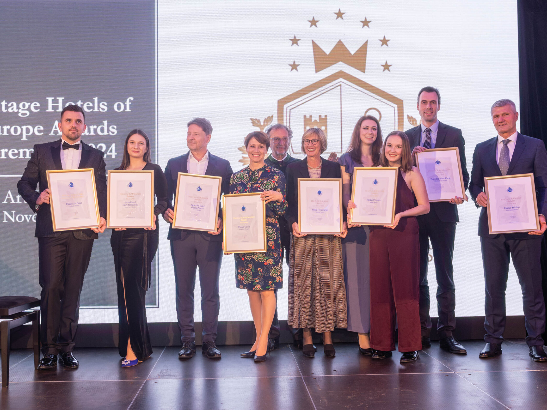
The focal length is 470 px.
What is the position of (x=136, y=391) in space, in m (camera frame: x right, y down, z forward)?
(-0.79, 1.08, 2.69)

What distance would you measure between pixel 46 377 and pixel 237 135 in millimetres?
2355

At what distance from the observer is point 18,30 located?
4.08m

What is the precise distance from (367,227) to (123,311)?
187 centimetres

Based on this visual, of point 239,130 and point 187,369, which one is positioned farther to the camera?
point 239,130

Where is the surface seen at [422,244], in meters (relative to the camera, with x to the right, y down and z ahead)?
(1.16, 0.31, 3.66)

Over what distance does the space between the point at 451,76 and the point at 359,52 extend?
0.87 metres

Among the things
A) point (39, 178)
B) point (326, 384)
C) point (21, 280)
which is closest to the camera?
point (326, 384)

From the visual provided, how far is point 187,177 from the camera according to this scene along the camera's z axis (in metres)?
3.28

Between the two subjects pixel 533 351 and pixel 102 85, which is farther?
pixel 102 85

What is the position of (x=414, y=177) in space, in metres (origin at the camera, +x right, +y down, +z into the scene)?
(0.97, -0.19, 3.22)

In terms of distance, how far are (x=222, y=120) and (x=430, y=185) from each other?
1.84m

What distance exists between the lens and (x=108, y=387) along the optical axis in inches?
109

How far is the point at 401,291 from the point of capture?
10.5 feet

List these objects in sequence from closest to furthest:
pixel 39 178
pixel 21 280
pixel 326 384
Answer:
pixel 326 384
pixel 39 178
pixel 21 280

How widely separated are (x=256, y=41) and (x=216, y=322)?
8.12 feet

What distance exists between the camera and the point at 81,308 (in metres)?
3.95

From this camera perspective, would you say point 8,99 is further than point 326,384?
Yes

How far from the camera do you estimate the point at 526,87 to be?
4298 mm

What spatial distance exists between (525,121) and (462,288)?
165cm

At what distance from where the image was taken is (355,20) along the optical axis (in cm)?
427

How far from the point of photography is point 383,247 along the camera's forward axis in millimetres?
3241

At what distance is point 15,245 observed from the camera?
396 centimetres
